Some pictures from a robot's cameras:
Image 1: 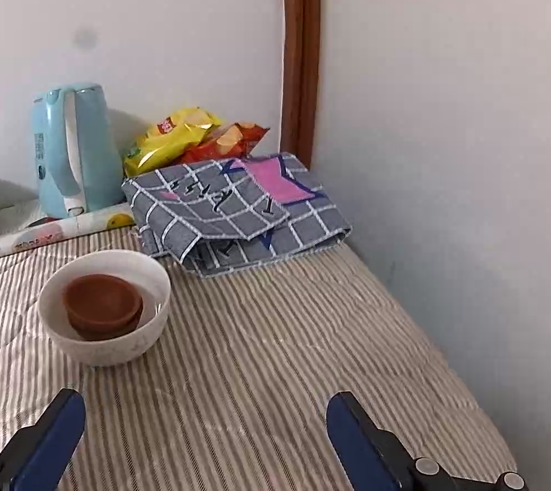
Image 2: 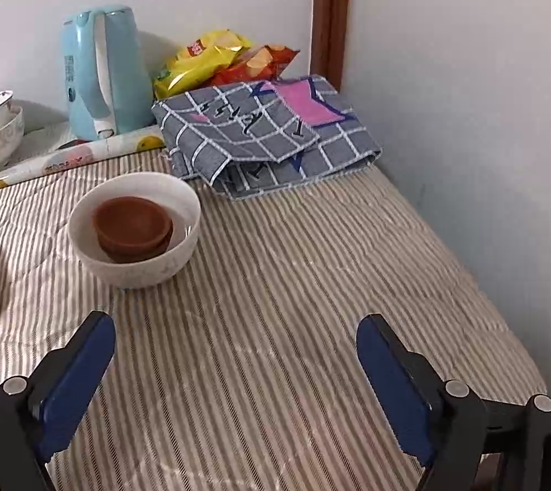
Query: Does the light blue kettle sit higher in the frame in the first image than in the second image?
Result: no
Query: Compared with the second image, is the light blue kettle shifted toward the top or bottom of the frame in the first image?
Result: bottom
